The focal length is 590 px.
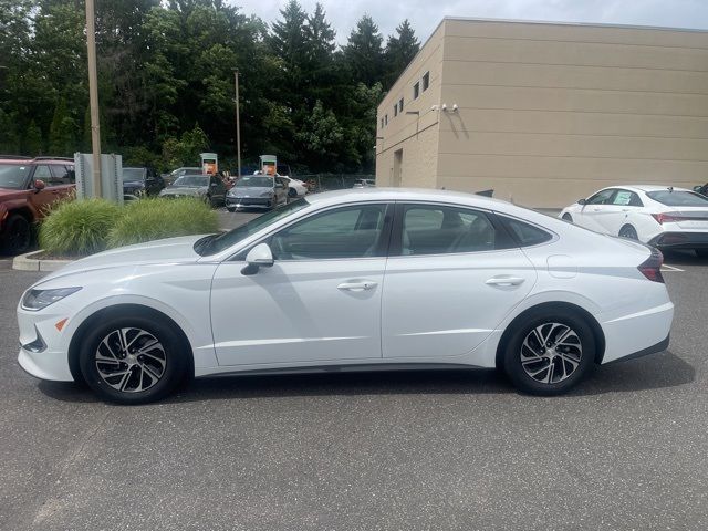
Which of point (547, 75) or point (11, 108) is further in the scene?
point (11, 108)

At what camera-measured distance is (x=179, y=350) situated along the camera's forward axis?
4.11m

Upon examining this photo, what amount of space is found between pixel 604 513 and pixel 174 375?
2.84 metres

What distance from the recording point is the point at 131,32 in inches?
1988

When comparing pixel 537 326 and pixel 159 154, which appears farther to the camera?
pixel 159 154

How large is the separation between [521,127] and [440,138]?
3.09 metres

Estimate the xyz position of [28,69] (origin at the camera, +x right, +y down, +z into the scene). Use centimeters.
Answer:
(-2222, -1339, 3997)

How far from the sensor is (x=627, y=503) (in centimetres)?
308

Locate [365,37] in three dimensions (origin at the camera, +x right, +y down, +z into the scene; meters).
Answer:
(1.42, -27.97, 71.75)

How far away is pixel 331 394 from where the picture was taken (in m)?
4.44

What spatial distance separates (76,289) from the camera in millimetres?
4066

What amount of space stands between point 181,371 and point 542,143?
68.0ft

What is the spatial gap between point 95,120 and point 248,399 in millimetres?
9779

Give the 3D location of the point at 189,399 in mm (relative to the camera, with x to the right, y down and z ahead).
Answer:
(-1203, 985, 4293)

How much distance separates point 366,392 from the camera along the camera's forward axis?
4.50 m

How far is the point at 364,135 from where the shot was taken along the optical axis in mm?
63156

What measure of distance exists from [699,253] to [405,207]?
32.6 ft

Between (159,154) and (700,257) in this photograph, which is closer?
(700,257)

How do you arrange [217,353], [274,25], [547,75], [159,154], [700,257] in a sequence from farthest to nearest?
[274,25] > [159,154] > [547,75] > [700,257] > [217,353]

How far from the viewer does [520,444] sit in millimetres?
3711

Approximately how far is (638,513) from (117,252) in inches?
160

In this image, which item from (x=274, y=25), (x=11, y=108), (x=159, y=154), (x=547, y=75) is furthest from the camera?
(x=274, y=25)

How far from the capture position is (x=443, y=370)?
187 inches
